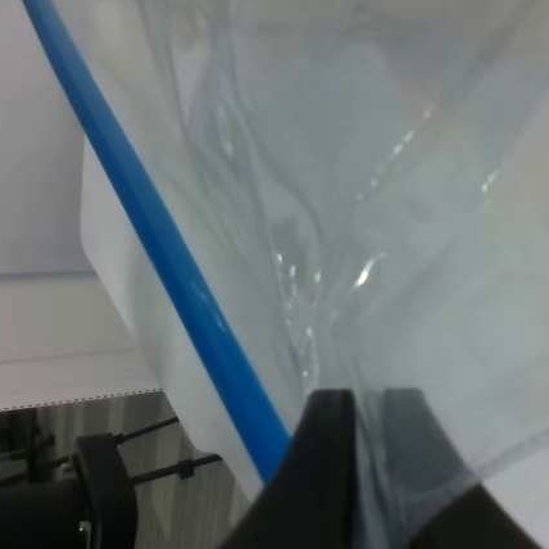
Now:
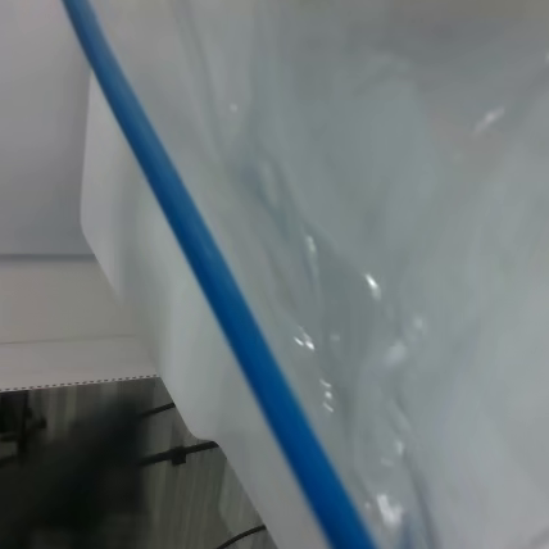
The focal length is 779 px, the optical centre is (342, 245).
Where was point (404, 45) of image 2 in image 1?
[390, 52]
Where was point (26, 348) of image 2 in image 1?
[31, 365]
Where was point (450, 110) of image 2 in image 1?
[438, 116]
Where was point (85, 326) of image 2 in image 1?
[89, 342]
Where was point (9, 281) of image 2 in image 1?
[12, 299]
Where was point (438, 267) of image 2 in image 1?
[430, 271]
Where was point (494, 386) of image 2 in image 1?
[490, 388]
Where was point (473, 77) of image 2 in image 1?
[459, 82]
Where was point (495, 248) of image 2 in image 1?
[486, 250]
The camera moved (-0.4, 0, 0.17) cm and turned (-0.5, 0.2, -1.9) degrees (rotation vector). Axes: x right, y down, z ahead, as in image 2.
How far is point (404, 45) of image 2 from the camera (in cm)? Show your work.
Same point in image 1: (390, 52)
Lens distortion: small
Without the rotation = (390, 52) rotated by (0.5, -0.2, 1.9) degrees = (394, 46)
Disparity in x = 394 - 404 = -10 px
Pixels from centre = 394 - 342 = 52 px
Depth = (focal length × move right - pixels from centre × move ahead) / disparity = (779 × (-0.4) - 52 × 0.17) / (-10) = (-311.6 - 8.84) / (-10) = -320.44 / (-10) = 32.0 cm
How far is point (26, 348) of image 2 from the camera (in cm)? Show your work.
Same point in image 1: (31, 365)
Lens distortion: small
Without the rotation = (31, 365) rotated by (0.5, -0.2, 1.9) degrees = (25, 348)
Disparity in x = 25 - 26 = -1 px, too small to triangulate
Depth ≈ 139.1 cm
